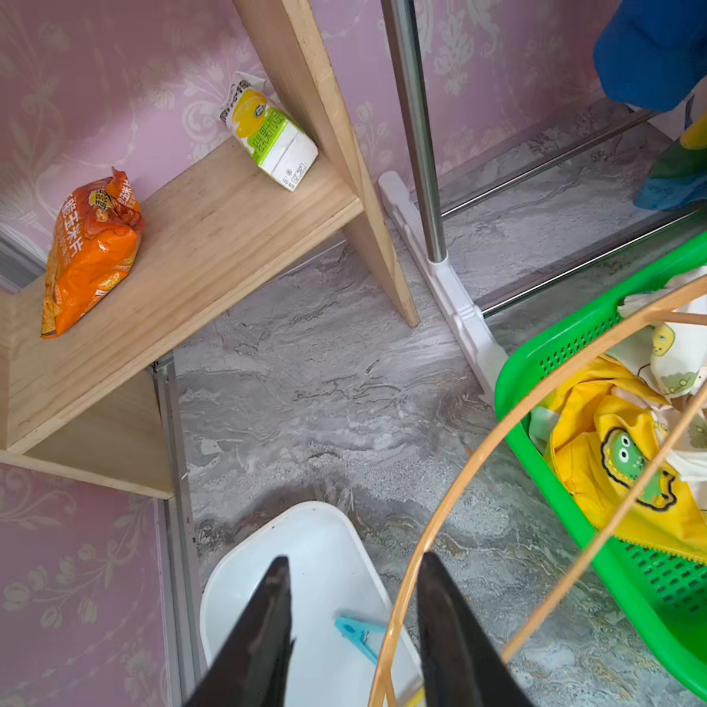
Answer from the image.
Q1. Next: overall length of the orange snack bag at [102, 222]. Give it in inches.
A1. 6.2 in.

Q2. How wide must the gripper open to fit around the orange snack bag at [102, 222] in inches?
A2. 3.0 in.

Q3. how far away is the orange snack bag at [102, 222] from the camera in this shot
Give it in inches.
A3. 13.7 in.

